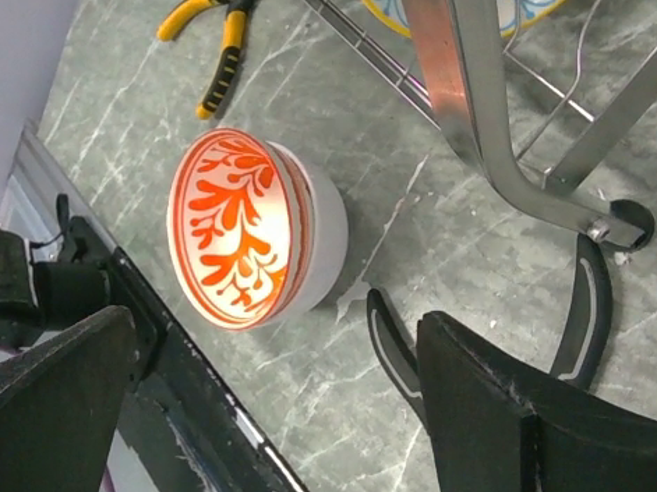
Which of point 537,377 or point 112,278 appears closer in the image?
point 537,377

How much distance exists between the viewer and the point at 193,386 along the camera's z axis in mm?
470

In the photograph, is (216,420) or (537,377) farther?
(216,420)

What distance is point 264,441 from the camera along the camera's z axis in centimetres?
41.4

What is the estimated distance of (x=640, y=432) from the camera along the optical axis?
7.3 centimetres

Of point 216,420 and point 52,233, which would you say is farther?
point 52,233

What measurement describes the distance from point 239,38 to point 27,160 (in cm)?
39.6

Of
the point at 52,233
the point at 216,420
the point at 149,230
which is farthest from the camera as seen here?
the point at 52,233

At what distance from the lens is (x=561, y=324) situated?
290mm

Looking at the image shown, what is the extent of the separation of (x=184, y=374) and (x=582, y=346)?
312 mm

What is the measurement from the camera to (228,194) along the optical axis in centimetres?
38.8

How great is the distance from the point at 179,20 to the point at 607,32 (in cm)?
34.7

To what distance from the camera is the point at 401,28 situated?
0.249 metres

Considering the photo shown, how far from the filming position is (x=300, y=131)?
41.2cm

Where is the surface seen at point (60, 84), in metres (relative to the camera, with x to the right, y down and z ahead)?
(-0.305, -0.184, 0.670)

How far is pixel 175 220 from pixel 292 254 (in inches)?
4.30

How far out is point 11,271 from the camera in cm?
45.7

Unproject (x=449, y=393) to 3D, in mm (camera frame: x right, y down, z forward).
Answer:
(23, 29, 118)

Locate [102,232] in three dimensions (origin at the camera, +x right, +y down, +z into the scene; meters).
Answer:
(-0.221, -0.014, 0.580)

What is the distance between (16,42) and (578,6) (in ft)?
1.987

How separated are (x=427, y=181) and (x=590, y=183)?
88mm

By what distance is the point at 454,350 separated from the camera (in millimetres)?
116

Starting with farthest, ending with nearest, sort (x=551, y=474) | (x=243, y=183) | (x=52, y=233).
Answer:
(x=52, y=233) > (x=243, y=183) > (x=551, y=474)
